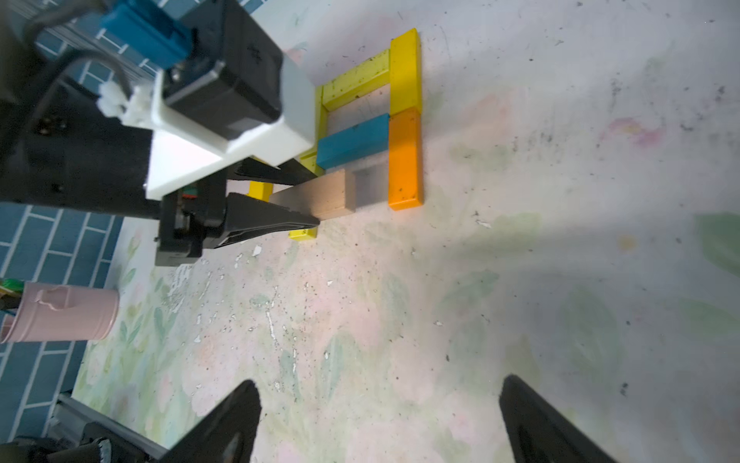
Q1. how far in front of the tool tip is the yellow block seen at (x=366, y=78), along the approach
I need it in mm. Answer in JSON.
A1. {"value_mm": 269}

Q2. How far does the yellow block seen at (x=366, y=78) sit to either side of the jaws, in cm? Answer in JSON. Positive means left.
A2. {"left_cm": 1.0}

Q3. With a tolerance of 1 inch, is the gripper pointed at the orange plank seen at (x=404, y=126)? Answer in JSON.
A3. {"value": false}

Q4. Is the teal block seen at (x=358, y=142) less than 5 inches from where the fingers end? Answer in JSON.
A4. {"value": false}

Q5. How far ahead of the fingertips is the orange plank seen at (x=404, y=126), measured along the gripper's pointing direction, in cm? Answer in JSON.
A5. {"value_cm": 20.0}

